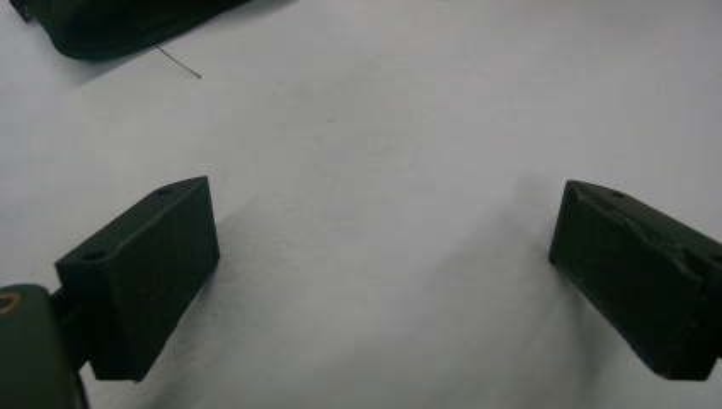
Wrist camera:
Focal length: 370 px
does the camera sit more than 9 inches from the black glove seen at (109, 26) Nope
does the camera sit more than 1.7 inches from point (261, 339) Yep
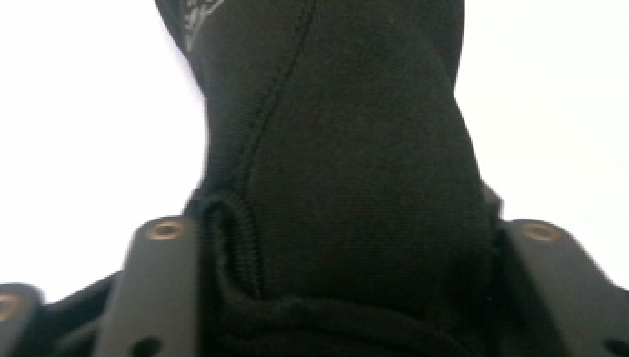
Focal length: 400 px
does the camera sit more than 1 inch from the black glove seen at (348, 142) Yep
does the camera sit more than 5 inches from point (269, 259) Nope
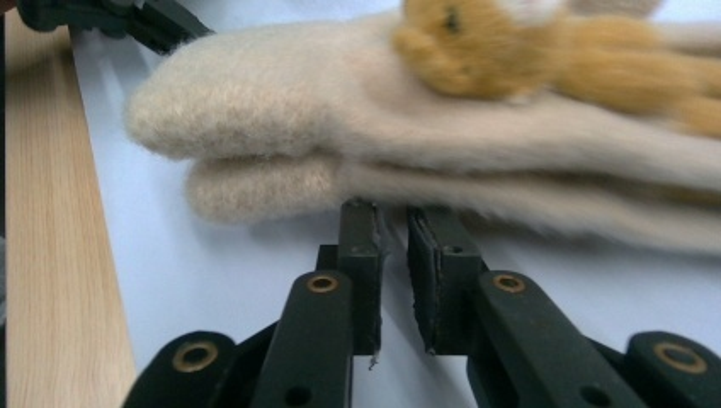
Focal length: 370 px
does the camera sit more than 5.1 inches from the glove seen at (340, 94) Nope
does the camera sit more than 8 inches from point (645, 308) Nope
